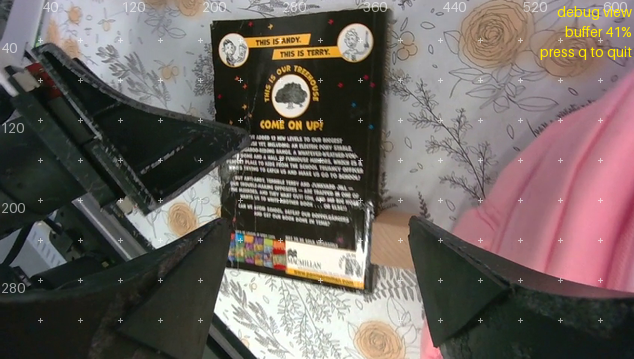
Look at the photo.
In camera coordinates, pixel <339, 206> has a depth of 0.234 meters.
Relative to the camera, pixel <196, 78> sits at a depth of 0.284 meters.
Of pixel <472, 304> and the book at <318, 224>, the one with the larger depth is the book at <318, 224>.
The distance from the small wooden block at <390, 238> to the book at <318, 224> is 0.056 meters.
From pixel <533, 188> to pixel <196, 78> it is 0.266 meters.
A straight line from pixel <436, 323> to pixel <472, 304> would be 0.033 meters long.
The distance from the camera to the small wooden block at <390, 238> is 0.213 meters.
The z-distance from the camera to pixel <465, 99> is 0.206 meters.
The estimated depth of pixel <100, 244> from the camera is 0.366 meters.
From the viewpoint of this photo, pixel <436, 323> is 0.113 meters away.
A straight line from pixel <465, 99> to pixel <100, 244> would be 0.399 meters long.
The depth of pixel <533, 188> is 0.142 meters.
